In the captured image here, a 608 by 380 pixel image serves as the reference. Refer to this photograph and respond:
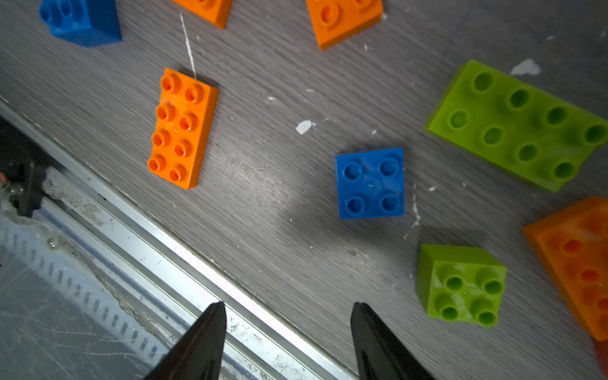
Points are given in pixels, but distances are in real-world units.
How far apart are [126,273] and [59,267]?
0.247 feet

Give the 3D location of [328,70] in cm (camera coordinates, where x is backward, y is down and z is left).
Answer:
(-11.3, -6.0, -1.7)

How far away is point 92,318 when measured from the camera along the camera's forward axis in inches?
7.79

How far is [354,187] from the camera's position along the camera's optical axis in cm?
10.6

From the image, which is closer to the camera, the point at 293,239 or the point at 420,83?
the point at 420,83

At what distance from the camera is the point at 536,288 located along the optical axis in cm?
11.5

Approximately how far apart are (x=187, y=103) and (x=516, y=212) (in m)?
0.187

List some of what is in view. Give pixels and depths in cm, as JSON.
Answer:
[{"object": "green square brick", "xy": [462, 283], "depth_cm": 10.0}, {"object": "blue square brick", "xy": [369, 182], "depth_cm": 10.4}, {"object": "aluminium rail", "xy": [184, 250], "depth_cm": 16.3}]

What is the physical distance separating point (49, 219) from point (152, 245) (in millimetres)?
104

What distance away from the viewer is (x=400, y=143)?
11.4 cm

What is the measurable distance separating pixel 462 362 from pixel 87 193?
293mm

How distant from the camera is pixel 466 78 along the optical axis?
94 millimetres

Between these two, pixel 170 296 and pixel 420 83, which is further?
pixel 170 296

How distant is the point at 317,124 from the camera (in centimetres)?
12.1

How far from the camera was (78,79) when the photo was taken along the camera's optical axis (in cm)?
15.0

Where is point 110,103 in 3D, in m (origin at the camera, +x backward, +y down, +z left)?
(-0.149, -0.057, 0.129)

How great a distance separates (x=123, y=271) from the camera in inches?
7.09

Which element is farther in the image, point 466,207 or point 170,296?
point 170,296
